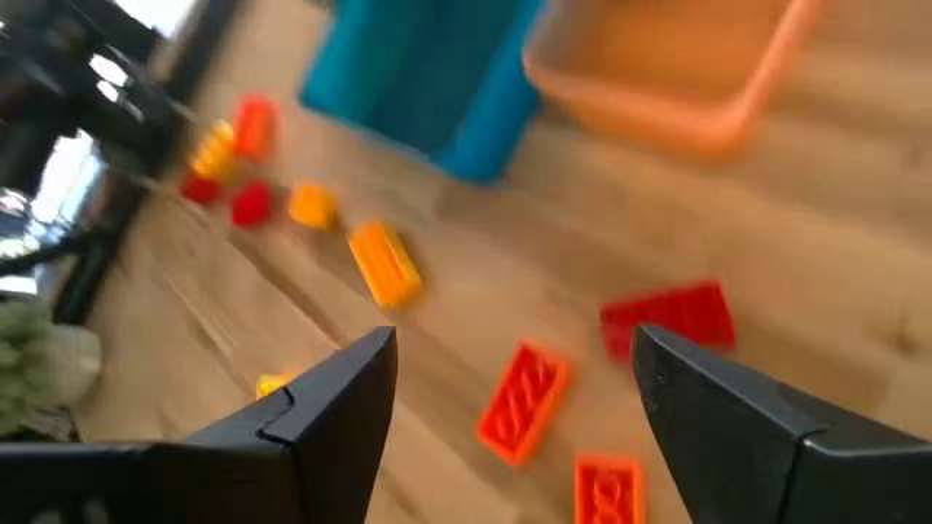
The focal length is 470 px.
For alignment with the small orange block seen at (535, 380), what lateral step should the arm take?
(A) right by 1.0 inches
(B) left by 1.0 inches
(A) right by 1.0 inches
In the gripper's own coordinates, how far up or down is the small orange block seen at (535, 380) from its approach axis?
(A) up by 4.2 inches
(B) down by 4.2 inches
(B) down by 4.2 inches
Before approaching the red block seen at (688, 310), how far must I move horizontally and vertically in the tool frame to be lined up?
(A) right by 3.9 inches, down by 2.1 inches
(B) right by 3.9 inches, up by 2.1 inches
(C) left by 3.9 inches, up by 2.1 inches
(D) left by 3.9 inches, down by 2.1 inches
(A) right by 3.9 inches, down by 2.1 inches
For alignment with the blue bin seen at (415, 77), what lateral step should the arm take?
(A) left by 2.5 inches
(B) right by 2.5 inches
(A) left by 2.5 inches
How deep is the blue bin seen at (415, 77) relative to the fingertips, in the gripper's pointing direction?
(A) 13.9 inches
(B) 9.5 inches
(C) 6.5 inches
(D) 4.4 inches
(A) 13.9 inches
